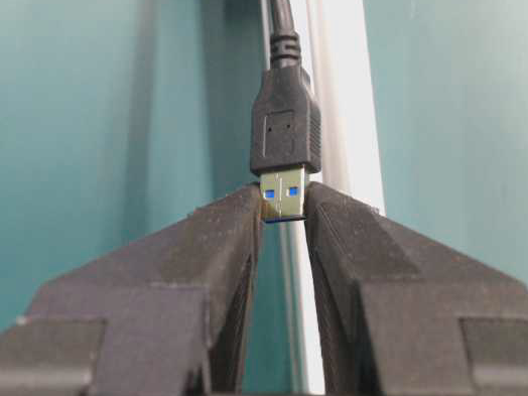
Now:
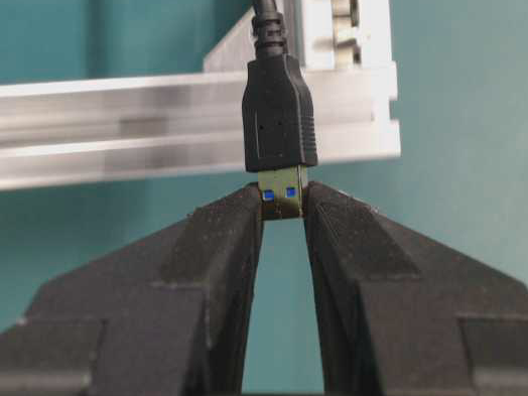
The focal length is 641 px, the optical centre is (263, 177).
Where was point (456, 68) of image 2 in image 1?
out of view
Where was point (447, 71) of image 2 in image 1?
out of view
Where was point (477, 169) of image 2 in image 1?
out of view
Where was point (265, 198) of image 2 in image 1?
moved
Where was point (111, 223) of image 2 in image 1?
moved
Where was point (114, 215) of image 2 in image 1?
moved
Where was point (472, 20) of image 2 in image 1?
out of view
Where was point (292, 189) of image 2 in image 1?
moved
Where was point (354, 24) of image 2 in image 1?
out of view
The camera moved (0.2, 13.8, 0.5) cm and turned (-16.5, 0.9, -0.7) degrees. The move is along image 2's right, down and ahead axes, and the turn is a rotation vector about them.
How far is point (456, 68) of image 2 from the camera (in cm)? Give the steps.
Same point in image 1: out of view, so can't triangulate
Estimated depth ≈ 23.4 cm
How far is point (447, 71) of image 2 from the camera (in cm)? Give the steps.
Same point in image 1: out of view, so can't triangulate
Estimated depth ≈ 23.4 cm
